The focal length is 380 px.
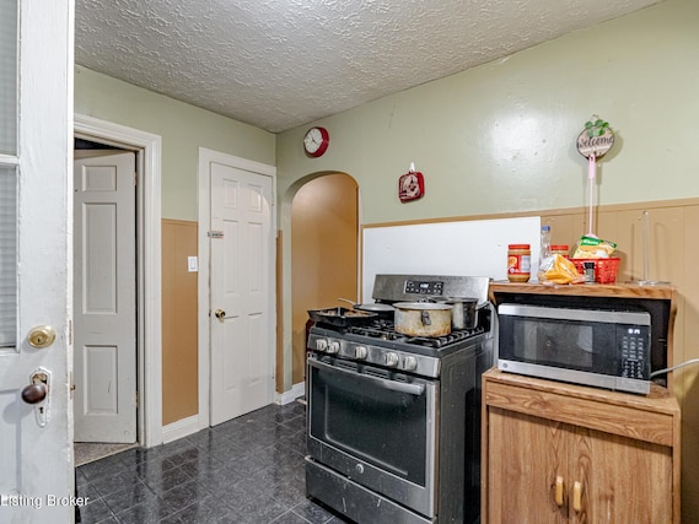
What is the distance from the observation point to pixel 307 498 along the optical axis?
79.3 inches

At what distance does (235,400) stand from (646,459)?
264cm

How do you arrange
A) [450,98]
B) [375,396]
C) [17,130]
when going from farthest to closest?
[450,98], [375,396], [17,130]

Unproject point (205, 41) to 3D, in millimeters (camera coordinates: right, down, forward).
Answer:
(-749, -1150, 1941)

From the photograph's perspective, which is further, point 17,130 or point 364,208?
point 364,208

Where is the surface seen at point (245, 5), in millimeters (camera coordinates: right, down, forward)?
(-470, -1151, 1676)

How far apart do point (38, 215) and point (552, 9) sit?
7.09 ft

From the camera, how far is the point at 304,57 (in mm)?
2097

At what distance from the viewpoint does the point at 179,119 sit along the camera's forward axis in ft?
8.80

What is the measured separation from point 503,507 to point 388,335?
816 millimetres

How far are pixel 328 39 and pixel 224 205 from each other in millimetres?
1505

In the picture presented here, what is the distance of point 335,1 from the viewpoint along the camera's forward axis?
166 cm

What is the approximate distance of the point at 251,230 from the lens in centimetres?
315

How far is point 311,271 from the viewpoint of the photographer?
368 cm

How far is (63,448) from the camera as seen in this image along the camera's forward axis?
3.47 ft

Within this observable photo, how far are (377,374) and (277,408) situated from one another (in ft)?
6.17

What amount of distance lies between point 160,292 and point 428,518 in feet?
6.87

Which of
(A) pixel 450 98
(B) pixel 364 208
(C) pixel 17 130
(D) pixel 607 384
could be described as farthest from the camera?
(B) pixel 364 208

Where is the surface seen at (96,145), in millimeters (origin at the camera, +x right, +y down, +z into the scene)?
(-1818, -837, 2662)

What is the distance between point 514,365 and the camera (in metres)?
1.58

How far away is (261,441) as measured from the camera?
2.66 meters

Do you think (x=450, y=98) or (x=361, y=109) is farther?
(x=361, y=109)

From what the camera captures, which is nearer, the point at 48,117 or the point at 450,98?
the point at 48,117
